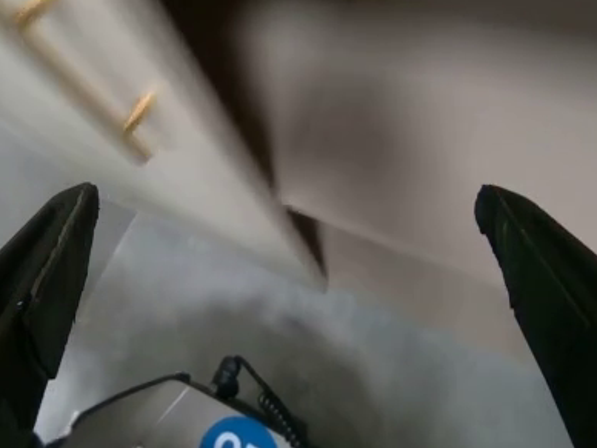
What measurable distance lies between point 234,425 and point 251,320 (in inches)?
9.94

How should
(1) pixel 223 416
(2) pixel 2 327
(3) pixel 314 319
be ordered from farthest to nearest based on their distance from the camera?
(3) pixel 314 319
(1) pixel 223 416
(2) pixel 2 327

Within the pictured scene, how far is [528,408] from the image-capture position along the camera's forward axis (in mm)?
709

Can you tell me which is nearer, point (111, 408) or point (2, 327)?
point (2, 327)

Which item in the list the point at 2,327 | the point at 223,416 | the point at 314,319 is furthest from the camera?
the point at 314,319

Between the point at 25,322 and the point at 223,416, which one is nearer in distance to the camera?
the point at 25,322

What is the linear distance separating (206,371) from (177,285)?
0.163m

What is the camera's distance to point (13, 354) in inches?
3.35

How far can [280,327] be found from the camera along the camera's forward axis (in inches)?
32.62

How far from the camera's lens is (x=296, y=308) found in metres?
0.832

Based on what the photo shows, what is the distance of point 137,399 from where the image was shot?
630 millimetres

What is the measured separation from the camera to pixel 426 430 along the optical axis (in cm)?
72.8

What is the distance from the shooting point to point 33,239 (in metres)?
0.102

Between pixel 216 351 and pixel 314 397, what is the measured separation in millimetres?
180

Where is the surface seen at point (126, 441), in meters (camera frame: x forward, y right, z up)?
(0.614, -0.214, -0.271)

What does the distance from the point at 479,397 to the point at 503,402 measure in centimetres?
3.1

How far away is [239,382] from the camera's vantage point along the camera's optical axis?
0.658 m

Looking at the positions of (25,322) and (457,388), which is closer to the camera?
(25,322)

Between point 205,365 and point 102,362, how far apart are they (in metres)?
0.204

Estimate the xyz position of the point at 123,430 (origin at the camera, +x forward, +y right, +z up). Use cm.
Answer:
(61.8, -22.0, -25.9)

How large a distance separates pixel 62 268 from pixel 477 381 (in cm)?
72.9

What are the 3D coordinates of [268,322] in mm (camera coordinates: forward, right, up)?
(835, -52, -163)

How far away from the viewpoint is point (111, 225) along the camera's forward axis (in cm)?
89.9
